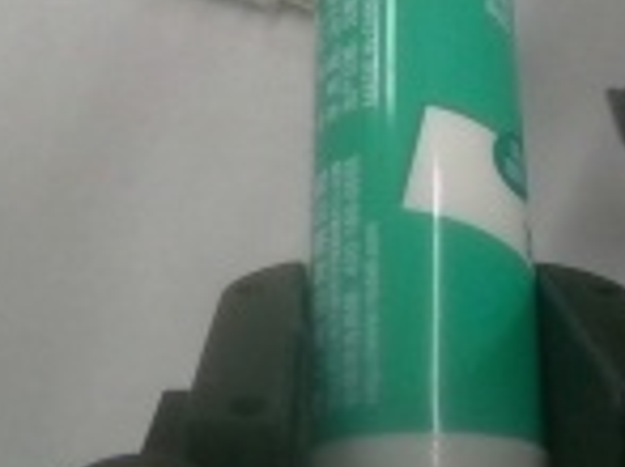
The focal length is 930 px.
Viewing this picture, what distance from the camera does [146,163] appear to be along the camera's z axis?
0.604 feet

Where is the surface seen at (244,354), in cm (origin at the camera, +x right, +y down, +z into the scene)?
(-0.6, 1.0, 7.8)

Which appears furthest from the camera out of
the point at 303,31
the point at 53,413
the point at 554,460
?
the point at 303,31

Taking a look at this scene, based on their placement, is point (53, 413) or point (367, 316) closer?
point (367, 316)

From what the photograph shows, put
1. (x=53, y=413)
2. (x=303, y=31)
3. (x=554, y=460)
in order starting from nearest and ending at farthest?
(x=554, y=460), (x=53, y=413), (x=303, y=31)

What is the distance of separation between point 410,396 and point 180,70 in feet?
0.421

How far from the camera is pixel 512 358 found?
82 mm

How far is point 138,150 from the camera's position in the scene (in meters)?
0.185

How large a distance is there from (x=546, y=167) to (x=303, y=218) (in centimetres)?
5.7

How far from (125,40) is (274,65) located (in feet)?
0.102

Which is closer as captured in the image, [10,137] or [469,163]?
[469,163]

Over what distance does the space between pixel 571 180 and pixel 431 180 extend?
0.126 metres

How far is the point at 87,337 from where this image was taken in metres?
0.170

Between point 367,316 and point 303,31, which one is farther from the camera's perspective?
point 303,31

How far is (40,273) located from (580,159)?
0.118m

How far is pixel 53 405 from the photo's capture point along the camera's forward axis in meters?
0.164

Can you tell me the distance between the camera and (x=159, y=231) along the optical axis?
18.0cm

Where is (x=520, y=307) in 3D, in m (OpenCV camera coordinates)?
(0.019, 0.007, 0.085)

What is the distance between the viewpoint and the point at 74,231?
0.578 ft

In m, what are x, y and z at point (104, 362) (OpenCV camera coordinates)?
(-0.038, 0.024, 0.169)

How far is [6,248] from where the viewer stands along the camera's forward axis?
17.2 cm

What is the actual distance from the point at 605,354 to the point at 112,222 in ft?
0.405

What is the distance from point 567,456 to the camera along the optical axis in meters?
0.077
